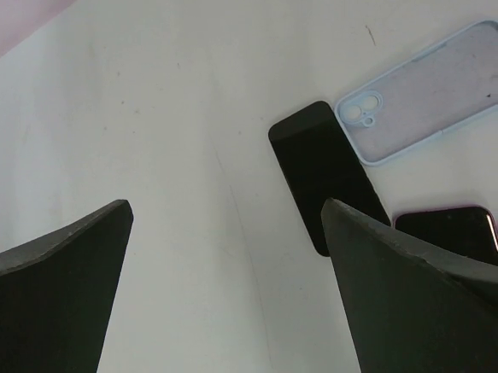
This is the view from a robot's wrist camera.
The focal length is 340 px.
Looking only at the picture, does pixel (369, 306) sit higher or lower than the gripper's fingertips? lower
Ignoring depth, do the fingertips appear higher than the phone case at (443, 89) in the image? no
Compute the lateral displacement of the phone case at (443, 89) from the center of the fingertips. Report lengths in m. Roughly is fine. right by 0.20
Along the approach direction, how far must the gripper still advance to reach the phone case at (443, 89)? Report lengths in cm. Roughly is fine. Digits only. 17
